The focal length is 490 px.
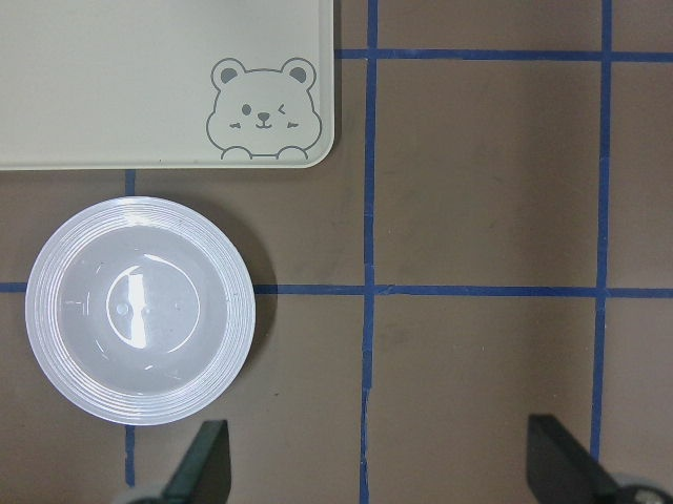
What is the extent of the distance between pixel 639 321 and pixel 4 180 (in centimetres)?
67.3

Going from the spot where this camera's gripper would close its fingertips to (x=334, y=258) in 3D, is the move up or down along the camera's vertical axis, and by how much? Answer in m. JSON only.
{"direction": "up", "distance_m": 0.051}

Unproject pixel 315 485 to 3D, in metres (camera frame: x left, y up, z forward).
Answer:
(0.024, -0.245, 0.512)

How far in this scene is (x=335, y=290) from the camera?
505 millimetres

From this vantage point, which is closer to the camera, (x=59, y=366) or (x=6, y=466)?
(x=59, y=366)

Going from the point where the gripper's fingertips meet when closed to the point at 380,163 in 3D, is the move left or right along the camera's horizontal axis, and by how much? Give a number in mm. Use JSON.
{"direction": "right", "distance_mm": 31}

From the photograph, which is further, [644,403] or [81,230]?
[644,403]

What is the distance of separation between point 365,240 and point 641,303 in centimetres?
29.4

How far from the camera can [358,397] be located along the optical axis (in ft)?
1.668

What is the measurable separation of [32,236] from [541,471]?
1.740ft

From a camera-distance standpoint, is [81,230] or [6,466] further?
[6,466]

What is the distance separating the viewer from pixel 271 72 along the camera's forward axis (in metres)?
0.495

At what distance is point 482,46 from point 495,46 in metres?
0.014

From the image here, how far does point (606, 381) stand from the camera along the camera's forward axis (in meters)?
0.507

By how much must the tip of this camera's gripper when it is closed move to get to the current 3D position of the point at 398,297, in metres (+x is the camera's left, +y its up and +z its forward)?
(-0.049, 0.010, 0.345)

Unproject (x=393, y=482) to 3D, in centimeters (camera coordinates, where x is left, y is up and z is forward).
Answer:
(-5.8, -24.2, 51.1)

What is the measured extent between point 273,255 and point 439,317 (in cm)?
18.2

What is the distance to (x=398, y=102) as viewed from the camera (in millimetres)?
498

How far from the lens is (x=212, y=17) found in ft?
1.618

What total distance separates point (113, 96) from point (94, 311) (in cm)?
22.0

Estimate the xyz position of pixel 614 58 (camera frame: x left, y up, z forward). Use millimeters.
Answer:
(-281, 198, 496)

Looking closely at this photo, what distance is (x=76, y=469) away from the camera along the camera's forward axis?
1.682ft

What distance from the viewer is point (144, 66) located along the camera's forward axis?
1.622 feet

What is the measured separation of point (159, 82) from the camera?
0.495 metres

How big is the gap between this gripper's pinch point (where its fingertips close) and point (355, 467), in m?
0.389
